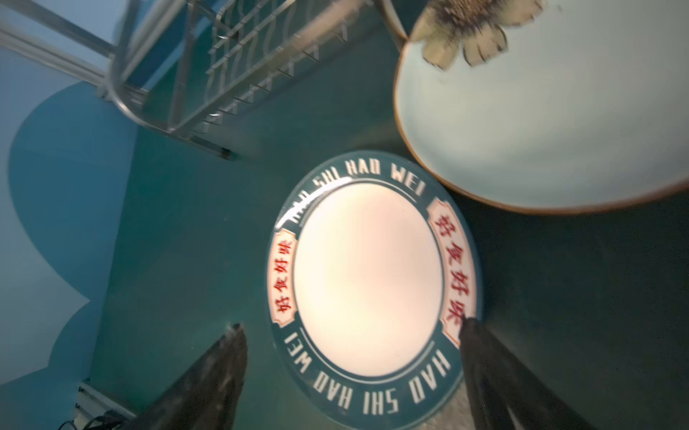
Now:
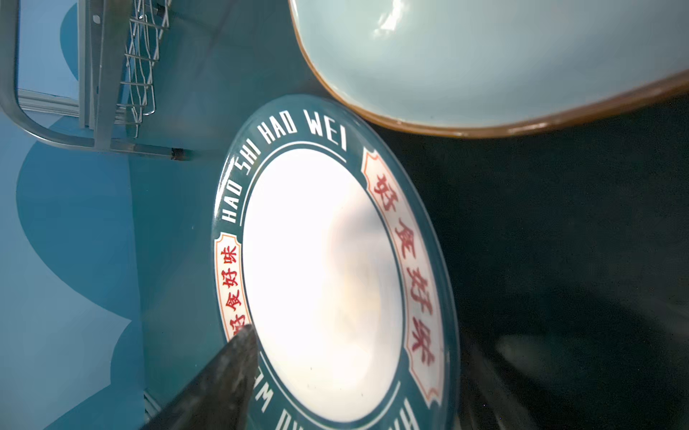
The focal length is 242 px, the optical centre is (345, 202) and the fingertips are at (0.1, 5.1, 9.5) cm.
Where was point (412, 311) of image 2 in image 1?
[450, 296]
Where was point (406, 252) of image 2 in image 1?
[453, 261]
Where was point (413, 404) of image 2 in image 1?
[444, 351]
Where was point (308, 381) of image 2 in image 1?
[346, 350]
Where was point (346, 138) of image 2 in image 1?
[422, 189]
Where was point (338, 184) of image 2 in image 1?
[405, 214]
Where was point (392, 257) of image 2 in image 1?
[439, 264]
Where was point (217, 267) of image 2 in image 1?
[272, 254]
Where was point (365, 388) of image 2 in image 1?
[401, 350]
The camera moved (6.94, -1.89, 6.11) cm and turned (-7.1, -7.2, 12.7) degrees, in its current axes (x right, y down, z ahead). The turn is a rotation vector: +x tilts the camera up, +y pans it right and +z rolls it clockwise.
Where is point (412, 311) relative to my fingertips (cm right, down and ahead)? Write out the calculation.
Same point in image 1: (450, 296)
Lens distortion: small
Corrected for the turn = (450, 296) rotated by (7.1, 7.2, -12.7) degrees = (500, 239)
Disparity in x = 500 − 412 = 88 px
Pixels from centre = 500 − 345 = 155 px
Depth = (focal length × move right − pixels from centre × move ahead) ÷ disparity = (242 × 6.94 − 155 × 6.11) ÷ 88 = (1679.48 − 947.05) ÷ 88 = 732.43 ÷ 88 = 8.3 cm
Right of the camera ≈ 2.3 cm
Down from the camera ≈ 3.5 cm
Offset = (right, down, depth) − fingertips = (2.3, 3.5, 8.3) − (0.1, 5.1, 9.5) = (2.2, -1.6, -1.2) cm
Would the fingertips close on that exact spot? no
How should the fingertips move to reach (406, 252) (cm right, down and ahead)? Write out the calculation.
Same point in image 1: (453, 261)
Lens distortion: small
Corrected for the turn = (453, 261) rotated by (7.1, 7.2, -12.7) degrees = (497, 203)
Disparity in x = 497 − 406 = 91 px
Pixels from centre = 497 − 345 = 152 px
Depth = (focal length × move right − pixels from centre × move ahead) ÷ disparity = (242 × 6.94 − 152 × 6.11) ÷ 91 = (1679.48 − 928.72) ÷ 91 = 750.76 ÷ 91 = 8.3 cm
Right of the camera = (x − centre x) × depth ÷ focal length = (406 − 345) × 8.3 ÷ 242 = 2.1 cm
Down from the camera = (y − centre y) × depth ÷ focal length = (252 − 202) × 8.3 ÷ 242 = 1.7 cm
Offset = (right, down, depth) − fingertips = (2.1, 1.7, 8.3) − (0.1, 5.1, 9.5) = (2.0, -3.4, -1.2) cm
Would the fingertips close on that exact spot? no
